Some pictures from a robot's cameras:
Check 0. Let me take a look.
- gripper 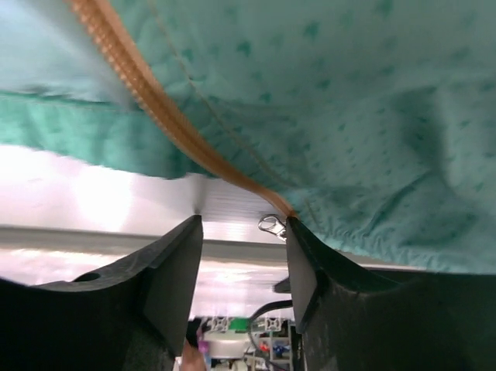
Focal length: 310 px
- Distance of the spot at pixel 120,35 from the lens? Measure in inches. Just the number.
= 2.6
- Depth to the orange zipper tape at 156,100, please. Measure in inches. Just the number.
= 3.2
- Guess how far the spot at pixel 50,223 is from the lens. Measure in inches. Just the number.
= 6.4
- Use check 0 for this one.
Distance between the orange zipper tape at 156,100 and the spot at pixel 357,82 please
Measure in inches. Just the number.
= 2.1
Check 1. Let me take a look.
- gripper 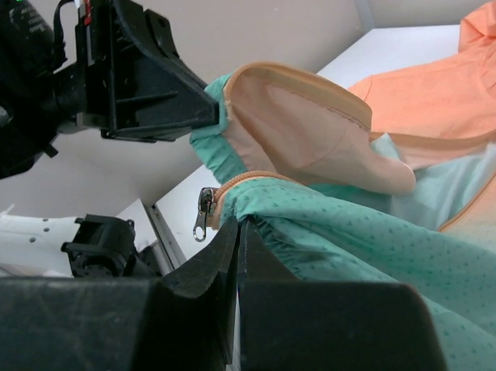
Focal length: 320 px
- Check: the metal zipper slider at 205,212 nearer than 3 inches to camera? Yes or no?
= no
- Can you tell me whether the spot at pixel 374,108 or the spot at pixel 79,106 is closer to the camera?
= spot at pixel 79,106
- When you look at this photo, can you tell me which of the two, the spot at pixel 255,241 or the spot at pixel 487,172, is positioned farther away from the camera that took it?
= spot at pixel 487,172
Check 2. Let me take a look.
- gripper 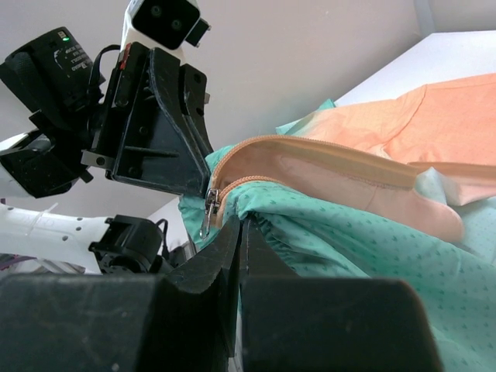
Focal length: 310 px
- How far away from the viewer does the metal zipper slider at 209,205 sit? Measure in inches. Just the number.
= 6.4
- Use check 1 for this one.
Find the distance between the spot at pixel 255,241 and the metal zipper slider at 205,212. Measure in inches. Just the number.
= 2.4
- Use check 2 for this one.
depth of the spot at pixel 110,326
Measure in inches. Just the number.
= 1.2
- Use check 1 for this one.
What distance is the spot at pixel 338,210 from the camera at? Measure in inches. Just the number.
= 5.7
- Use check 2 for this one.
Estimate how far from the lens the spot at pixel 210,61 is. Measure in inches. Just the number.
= 25.2
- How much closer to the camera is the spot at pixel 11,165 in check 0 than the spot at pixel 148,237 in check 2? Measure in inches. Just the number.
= 12.2
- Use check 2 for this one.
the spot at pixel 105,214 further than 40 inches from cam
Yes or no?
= no
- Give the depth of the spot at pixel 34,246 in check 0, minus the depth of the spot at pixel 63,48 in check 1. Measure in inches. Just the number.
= -3.5
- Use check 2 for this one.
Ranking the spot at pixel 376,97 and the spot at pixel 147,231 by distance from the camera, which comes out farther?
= spot at pixel 376,97
